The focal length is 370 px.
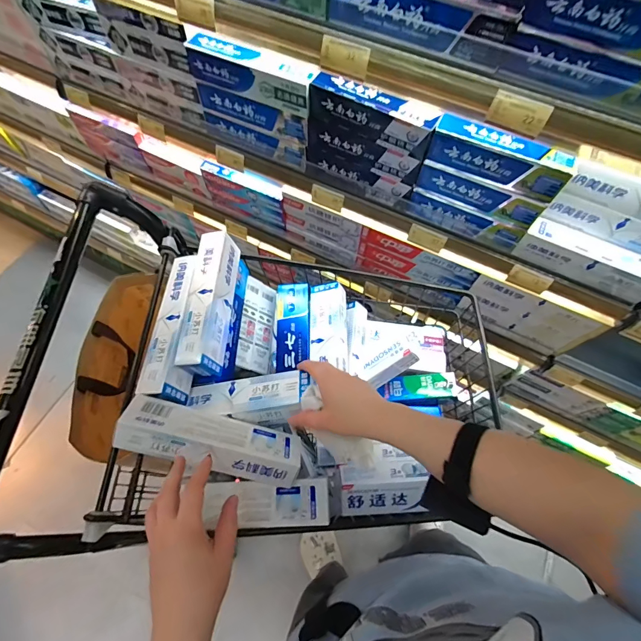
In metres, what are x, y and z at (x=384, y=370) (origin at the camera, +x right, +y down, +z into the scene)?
(0.114, 0.089, 0.662)

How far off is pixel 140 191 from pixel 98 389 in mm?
671

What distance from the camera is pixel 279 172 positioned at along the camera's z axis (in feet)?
2.429

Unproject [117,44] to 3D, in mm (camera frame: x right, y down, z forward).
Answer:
(-375, -509, 685)

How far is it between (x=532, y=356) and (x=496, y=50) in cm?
67.1

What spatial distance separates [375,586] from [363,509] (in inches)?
5.37

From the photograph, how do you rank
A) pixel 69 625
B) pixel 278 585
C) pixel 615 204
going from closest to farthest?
pixel 615 204, pixel 278 585, pixel 69 625

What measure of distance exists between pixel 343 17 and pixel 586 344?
2.777 ft

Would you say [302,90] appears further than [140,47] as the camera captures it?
No

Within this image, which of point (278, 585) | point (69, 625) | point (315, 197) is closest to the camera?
point (315, 197)

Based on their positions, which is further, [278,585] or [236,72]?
[278,585]

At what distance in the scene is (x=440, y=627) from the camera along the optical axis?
32.6cm

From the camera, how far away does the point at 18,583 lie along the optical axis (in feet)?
4.415

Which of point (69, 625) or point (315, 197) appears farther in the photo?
point (69, 625)

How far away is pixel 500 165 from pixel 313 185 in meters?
0.331

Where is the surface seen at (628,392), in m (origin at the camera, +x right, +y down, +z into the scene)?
(0.688, 0.161, 0.829)

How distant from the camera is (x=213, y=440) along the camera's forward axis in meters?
0.449

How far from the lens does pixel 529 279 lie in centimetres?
65.0

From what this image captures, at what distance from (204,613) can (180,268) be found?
1.432ft

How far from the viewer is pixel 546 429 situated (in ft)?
3.680

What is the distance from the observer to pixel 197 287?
1.801ft

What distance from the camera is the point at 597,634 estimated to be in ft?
0.745

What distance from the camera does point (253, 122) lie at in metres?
0.667
